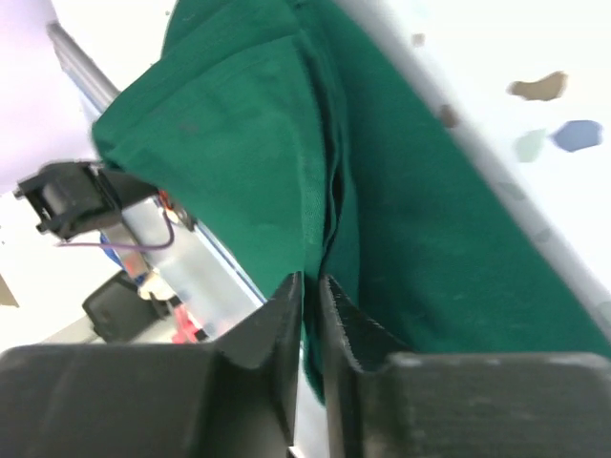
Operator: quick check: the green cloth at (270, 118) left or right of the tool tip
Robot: Left
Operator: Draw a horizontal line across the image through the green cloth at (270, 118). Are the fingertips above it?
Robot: No
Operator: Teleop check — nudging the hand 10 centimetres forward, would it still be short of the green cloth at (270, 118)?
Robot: No
